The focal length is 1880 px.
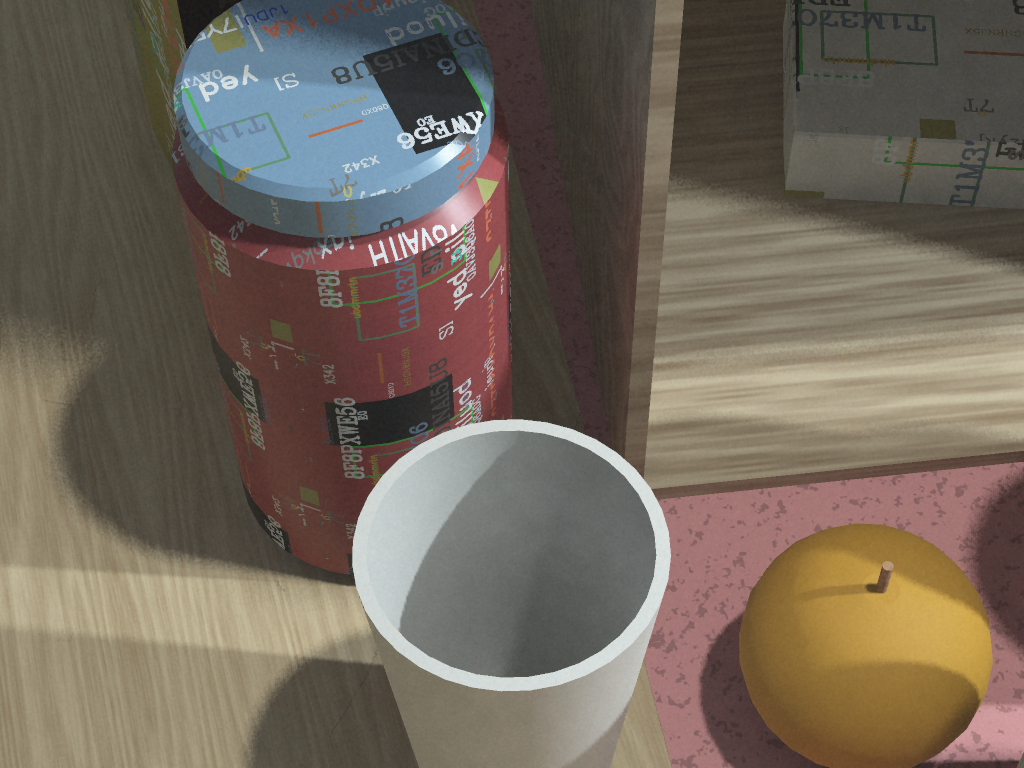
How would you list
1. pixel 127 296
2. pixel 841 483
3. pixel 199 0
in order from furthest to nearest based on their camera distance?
pixel 127 296, pixel 841 483, pixel 199 0

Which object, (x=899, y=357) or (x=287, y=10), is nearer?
(x=287, y=10)

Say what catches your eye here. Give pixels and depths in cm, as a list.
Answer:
- cup [512,593]: 44.8 cm

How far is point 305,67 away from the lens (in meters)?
0.402

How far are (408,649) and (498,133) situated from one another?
117mm

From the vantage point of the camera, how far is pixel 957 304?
0.546 meters

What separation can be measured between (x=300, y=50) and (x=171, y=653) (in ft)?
0.553

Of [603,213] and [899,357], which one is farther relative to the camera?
[899,357]

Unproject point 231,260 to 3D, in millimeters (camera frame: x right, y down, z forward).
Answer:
(-60, -26, 402)

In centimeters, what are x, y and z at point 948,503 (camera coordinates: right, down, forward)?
(11.9, 3.2, 51.1)

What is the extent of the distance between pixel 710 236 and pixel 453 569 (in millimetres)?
171

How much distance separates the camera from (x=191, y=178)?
40.6cm

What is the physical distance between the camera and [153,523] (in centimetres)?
51.0

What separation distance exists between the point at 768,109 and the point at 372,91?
227mm

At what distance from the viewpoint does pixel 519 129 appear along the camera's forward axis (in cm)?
59.8

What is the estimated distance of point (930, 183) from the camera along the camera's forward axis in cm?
56.1

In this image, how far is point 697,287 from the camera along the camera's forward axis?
21.68 inches

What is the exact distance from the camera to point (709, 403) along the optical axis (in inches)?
20.69
